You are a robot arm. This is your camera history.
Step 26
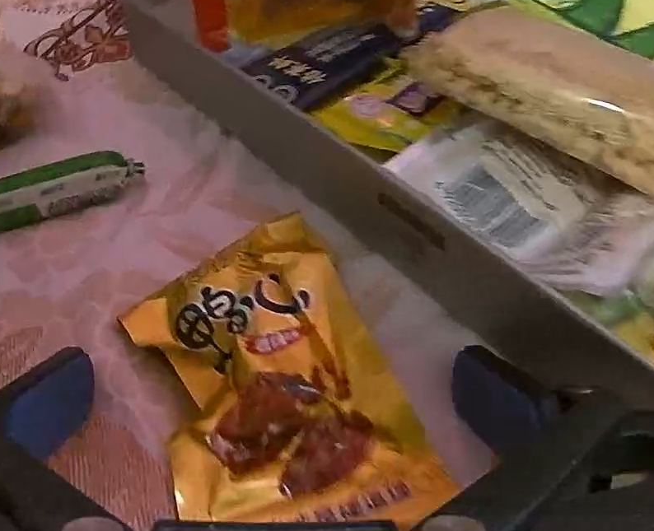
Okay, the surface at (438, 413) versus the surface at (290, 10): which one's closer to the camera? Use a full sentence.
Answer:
Of the surface at (438, 413) and the surface at (290, 10), the shallower in depth is the surface at (438, 413).
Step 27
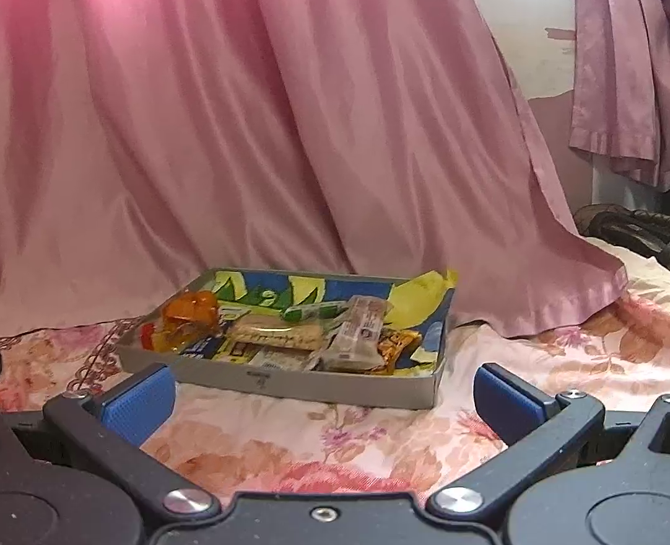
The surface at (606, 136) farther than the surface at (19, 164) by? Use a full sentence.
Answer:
Along the optical axis, the surface at (606, 136) is offset behind the surface at (19, 164) by 0.138 m.
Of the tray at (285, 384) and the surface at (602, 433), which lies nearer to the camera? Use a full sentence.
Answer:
Between the tray at (285, 384) and the surface at (602, 433), the one that comes first in depth is the surface at (602, 433).
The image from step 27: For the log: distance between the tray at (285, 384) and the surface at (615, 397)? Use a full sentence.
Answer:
The distance from the tray at (285, 384) to the surface at (615, 397) is 0.314 m.
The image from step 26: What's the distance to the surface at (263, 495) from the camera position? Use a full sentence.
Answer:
The camera is separated from the surface at (263, 495) by 0.119 m.
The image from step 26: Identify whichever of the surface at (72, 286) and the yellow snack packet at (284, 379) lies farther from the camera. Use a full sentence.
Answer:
From the camera's viewpoint, the farther of the surface at (72, 286) and the yellow snack packet at (284, 379) is the surface at (72, 286).
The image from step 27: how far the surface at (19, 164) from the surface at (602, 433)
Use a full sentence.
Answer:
The real-world distance between the surface at (19, 164) and the surface at (602, 433) is approximately 0.787 m.
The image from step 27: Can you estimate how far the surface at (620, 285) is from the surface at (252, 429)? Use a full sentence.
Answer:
Measured in 3D, the distance from the surface at (252, 429) to the surface at (620, 285) is 0.404 m.
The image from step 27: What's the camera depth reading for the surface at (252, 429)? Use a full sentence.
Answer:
The surface at (252, 429) appears at a camera distance of 0.390 m.
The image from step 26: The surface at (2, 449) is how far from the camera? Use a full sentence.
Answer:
The surface at (2, 449) has a depth from the camera of 0.069 m.
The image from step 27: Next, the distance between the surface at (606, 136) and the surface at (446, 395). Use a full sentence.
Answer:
The distance separating the surface at (606, 136) and the surface at (446, 395) is roughly 0.638 m.
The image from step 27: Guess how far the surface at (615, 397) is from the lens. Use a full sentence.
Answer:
The camera sees the surface at (615, 397) at a depth of 0.365 m.
